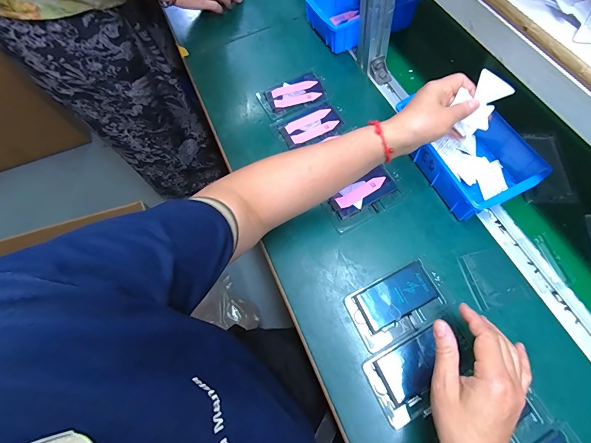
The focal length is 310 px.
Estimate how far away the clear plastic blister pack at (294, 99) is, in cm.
57.0
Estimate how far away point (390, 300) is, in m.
0.406
